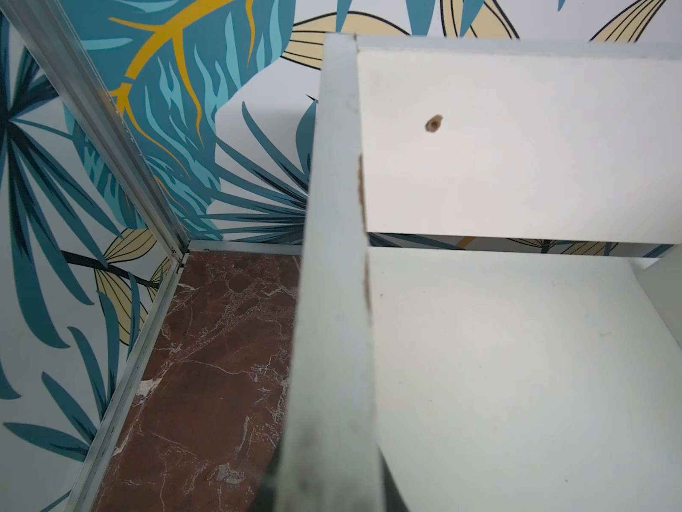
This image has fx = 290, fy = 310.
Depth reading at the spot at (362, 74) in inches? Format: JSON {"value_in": 3.9}
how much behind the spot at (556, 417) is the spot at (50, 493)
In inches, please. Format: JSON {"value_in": 6.5}
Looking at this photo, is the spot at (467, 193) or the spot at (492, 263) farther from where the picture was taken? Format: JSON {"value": "spot at (492, 263)"}
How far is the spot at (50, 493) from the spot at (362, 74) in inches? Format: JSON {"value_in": 19.9}
